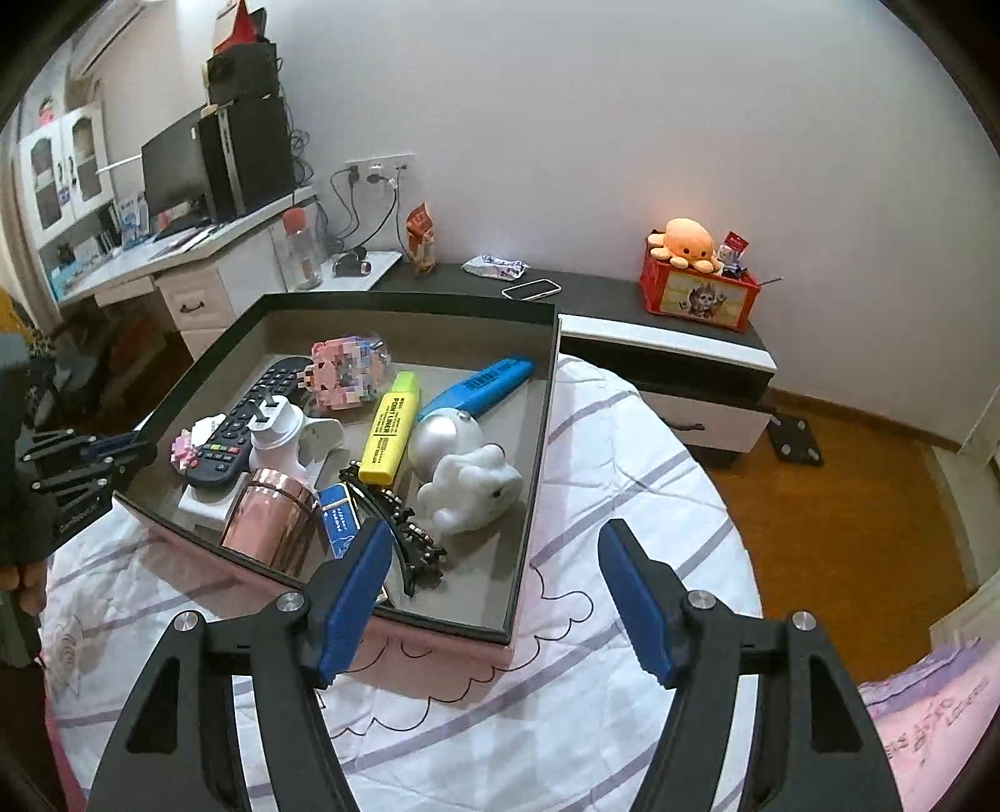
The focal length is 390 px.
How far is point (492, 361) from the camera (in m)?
0.31
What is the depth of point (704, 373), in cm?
92.4
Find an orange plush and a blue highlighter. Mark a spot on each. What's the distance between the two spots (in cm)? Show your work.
Orange plush: at (684, 240), depth ≈ 83.0 cm
Blue highlighter: at (481, 385), depth ≈ 27.2 cm
Gap across the image ≈ 68.4 cm
Depth gap = 83.0 − 27.2 = 55.8 cm
Distance = √(gap across the image² + depth gap²) = √(68.4² + 55.8²) = 88.3 cm
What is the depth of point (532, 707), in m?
0.14
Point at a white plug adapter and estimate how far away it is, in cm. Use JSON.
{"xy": [278, 430], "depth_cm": 19.7}
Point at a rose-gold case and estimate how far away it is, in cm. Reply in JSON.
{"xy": [269, 518], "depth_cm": 17.2}
